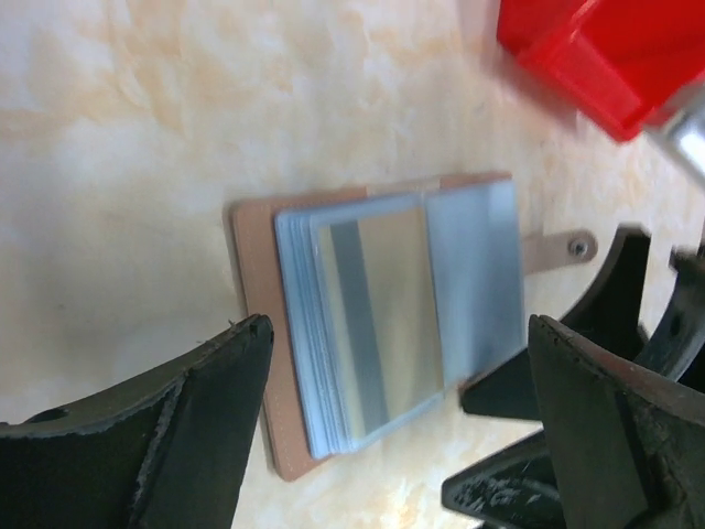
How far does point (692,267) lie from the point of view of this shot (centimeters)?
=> It's about 15.5 centimeters away.
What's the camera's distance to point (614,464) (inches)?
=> Roughly 3.4 inches from the viewpoint.
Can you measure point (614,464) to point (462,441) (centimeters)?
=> Looks like 17.0 centimeters.
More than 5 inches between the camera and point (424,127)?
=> yes
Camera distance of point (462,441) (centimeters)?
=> The depth is 24.7 centimeters.
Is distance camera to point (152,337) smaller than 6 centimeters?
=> no
